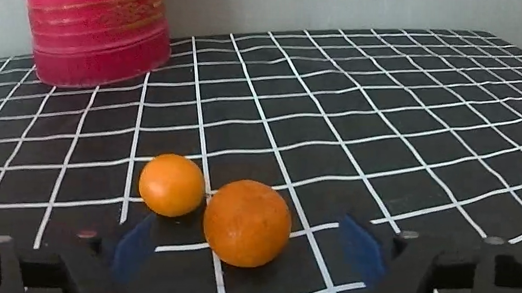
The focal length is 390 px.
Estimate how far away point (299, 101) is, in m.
0.309
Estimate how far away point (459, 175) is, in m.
0.223
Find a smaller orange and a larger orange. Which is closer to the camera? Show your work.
Smaller orange: pixel (171, 185), depth ≈ 18.1 cm
Larger orange: pixel (247, 218), depth ≈ 15.4 cm
Depths: 15.4 < 18.1
Closer to the camera: larger orange
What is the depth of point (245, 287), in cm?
15.5
